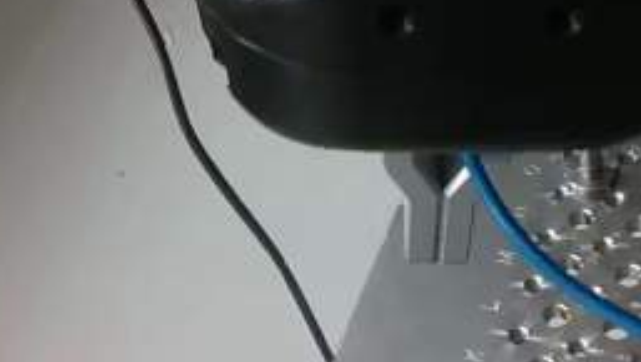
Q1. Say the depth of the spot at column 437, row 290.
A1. I'd say 27 centimeters.

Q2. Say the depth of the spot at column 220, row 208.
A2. I'd say 129 centimeters.

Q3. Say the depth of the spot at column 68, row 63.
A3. I'd say 171 centimeters.

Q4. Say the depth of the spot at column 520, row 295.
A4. I'd say 26 centimeters.

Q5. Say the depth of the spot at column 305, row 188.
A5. I'd say 126 centimeters.

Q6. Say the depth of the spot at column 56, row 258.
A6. I'd say 135 centimeters.

